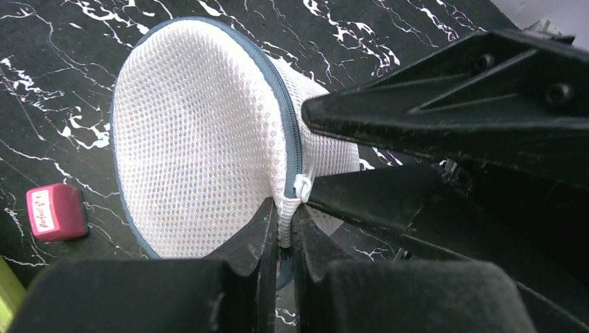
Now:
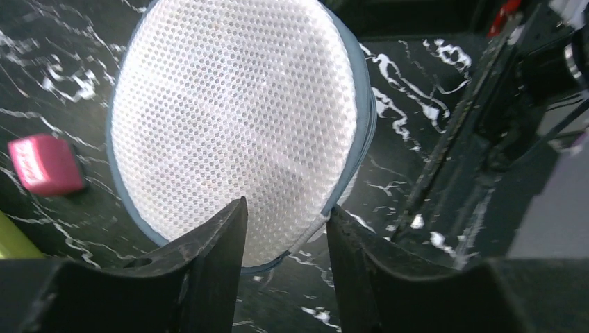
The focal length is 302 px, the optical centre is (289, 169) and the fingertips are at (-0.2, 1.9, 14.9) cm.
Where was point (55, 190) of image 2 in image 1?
[60, 237]
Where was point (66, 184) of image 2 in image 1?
[71, 231]
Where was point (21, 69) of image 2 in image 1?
[44, 116]
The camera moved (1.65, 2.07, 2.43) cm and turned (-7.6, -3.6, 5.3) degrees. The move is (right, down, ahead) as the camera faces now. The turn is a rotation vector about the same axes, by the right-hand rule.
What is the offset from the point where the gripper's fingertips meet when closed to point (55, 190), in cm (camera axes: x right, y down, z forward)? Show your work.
Match in image 1: (60, 237)
Lens distortion: small
With the camera's turn undone = (60, 237) rotated by (7.6, 3.6, -5.3) degrees = (98, 212)
Parallax in x = 98 - 55 = 43 px
Pixels from centre = 98 - 289 = -191 px
Depth = (focal length * move right - pixels from centre * move ahead) / parallax = (302 * 1.65 - (-191) * 2.43) / 43 = (498.3 - (-464.13)) / 43 = 962.43 / 43 = 22.4 cm
Right of the camera ~ -17.7 cm
Down from the camera ~ 1.6 cm
From the fingertips = (right, down, depth) - fingertips = (-17.7, 1.6, 22.4) - (-0.2, 1.9, 14.9) = (-17.5, -0.3, 7.5) cm
Between the fingers? no
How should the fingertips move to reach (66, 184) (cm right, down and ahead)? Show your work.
Match in image 1: (71, 231)
Lens distortion: small
With the camera's turn undone = (71, 231) rotated by (7.6, 3.6, -5.3) degrees = (107, 206)
Parallax in x = 107 - 66 = 41 px
Pixels from centre = 107 - 289 = -182 px
Depth = (focal length * move right - pixels from centre * move ahead) / parallax = (302 * 1.65 - (-182) * 2.43) / 41 = (498.3 - (-442.26)) / 41 = 940.56 / 41 = 22.9 cm
Right of the camera ~ -17.2 cm
Down from the camera ~ 1.1 cm
From the fingertips = (right, down, depth) - fingertips = (-17.2, 1.1, 22.9) - (-0.2, 1.9, 14.9) = (-17.0, -0.8, 8.0) cm
Between the fingers? no
